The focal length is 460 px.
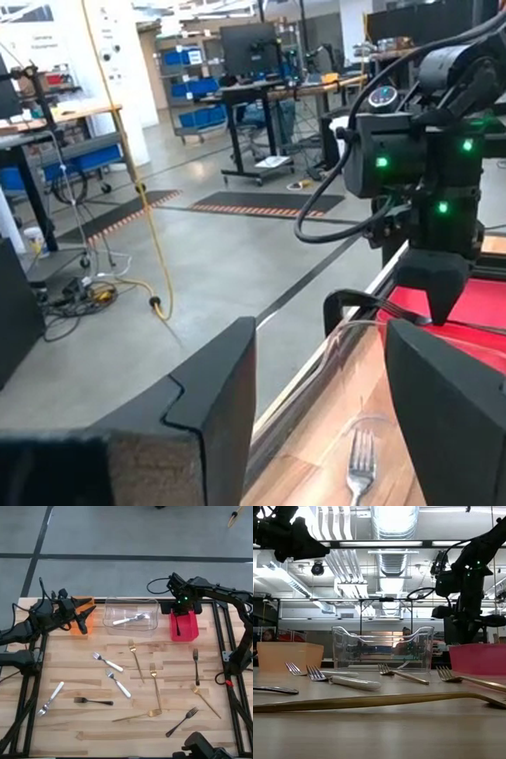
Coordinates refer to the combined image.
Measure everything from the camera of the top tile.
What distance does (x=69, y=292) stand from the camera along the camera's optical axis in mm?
2861

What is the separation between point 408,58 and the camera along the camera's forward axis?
16.87 inches

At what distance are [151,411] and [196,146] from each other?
21.363 feet

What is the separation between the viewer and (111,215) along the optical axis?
4.268 m

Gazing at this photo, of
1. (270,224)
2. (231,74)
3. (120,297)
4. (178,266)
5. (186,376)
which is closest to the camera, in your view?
(186,376)

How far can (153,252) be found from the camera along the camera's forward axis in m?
3.344

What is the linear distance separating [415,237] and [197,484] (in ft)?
1.417

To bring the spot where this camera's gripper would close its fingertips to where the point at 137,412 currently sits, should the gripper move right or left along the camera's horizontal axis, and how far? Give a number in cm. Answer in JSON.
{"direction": "left", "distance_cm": 3.3}

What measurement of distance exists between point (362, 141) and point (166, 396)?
1.266ft

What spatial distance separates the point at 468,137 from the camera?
40.1cm

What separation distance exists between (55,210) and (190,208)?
111.7 cm

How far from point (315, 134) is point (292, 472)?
479.7 centimetres

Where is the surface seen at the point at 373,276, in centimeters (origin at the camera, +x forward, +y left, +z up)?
(245.1, -65.7, -12.7)

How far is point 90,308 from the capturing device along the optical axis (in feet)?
8.864

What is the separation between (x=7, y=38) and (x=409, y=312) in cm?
554.0

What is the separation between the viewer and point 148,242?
3578mm

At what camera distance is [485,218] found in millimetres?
2849

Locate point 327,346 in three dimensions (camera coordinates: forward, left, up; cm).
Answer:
(55.5, -9.1, -11.5)

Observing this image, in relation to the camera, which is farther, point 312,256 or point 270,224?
point 270,224

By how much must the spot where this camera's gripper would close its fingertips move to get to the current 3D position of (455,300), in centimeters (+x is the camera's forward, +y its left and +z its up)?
(33.9, -18.7, -2.8)

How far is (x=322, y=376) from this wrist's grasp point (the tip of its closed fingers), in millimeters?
433

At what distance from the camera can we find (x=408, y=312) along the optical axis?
1.723 ft

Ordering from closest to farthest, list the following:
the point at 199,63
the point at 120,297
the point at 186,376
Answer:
the point at 186,376 → the point at 120,297 → the point at 199,63

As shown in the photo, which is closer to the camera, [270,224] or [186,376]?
[186,376]

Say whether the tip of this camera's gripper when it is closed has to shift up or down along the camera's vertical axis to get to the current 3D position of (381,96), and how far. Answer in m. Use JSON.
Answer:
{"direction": "up", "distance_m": 0.170}

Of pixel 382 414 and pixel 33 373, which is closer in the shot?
pixel 382 414

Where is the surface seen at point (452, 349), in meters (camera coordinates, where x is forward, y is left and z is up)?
(0.084, -0.038, -0.018)
